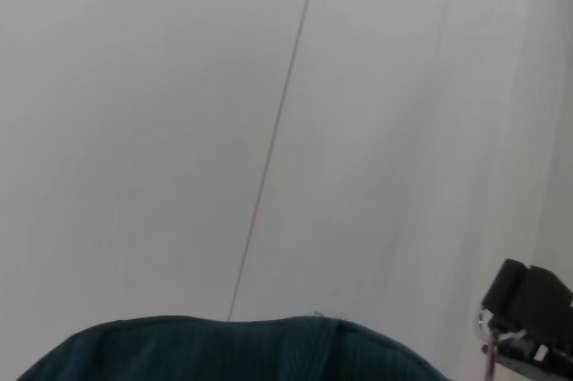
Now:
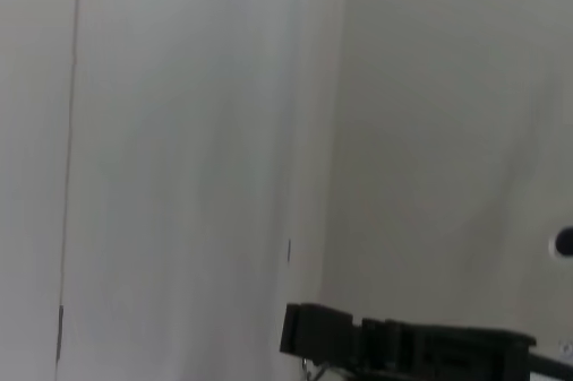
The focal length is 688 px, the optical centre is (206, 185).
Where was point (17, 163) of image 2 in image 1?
[207, 236]
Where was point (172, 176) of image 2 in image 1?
[334, 290]
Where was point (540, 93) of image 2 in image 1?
out of view
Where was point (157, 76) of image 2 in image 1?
[332, 201]
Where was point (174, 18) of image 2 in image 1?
[354, 159]
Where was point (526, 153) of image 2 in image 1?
out of view
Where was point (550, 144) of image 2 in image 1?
out of view
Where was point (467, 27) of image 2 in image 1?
out of view
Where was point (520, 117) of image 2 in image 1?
out of view
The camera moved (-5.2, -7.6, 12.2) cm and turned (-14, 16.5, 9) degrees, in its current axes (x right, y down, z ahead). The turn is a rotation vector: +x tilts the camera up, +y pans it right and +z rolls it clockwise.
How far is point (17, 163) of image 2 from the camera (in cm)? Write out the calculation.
Match in image 1: (207, 236)
Lens distortion: small
Corrected for the turn = (207, 236) rotated by (14, -16.5, -9) degrees = (-3, 80)
Disparity in y = 80 - 163 = -83 px
Pixels from centre = 80 - 185 = -105 px
Depth = (focal length · move down - pixels from centre · move ahead) / disparity = (688 · (-7.6) - (-105) · 12.2) / (-83) = (-5228.8 - (-1281)) / (-83) = -3947.8 / (-83) = 47.6 cm
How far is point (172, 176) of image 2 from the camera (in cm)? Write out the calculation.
Match in image 1: (334, 290)
Lens distortion: small
Corrected for the turn = (334, 290) rotated by (14, -16.5, -9) degrees = (135, 115)
Disparity in y = 115 - 176 = -61 px
Pixels from centre = 115 - 185 = -70 px
Depth = (focal length · move down - pixels from centre · move ahead) / disparity = (688 · (-7.6) - (-70) · 12.2) / (-61) = (-5228.8 - (-854)) / (-61) = -4374.8 / (-61) = 71.7 cm
